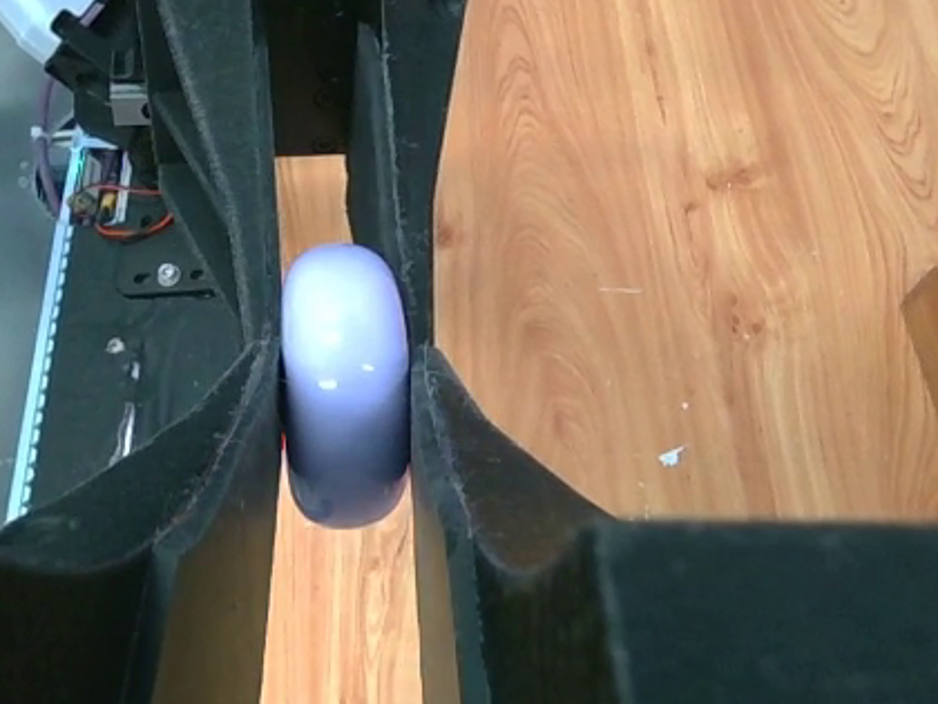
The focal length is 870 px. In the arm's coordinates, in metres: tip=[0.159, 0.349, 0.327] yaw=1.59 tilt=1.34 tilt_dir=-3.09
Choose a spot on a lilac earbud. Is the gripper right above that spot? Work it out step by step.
Lilac earbud: at (345, 334)
Where the gripper would land: (348, 370)
Error right in the image ≈ 0.002 m
Error up in the image ≈ -0.001 m
Image right, in the arm's axes = (cos(yaw), sin(yaw)) = (cos(1.59), sin(1.59)) = (-0.019, 1.000)
Image up, in the arm's axes = (-sin(yaw), cos(yaw)) = (-1.000, -0.019)
Move = error right × image right + error up × image up = 0.002 × (-0.019, 1.000) + (-0.001) × (-1.000, -0.019) = (0.001, 0.002) m
Goal = tip + move = (0.159, 0.349) + (0.001, 0.002) = (0.160, 0.351) m
Length of the move = √(0.001² + 0.002²) = 0.002 m
Lined up (within 0.02 m)? 0.002 < 0.02, so yes
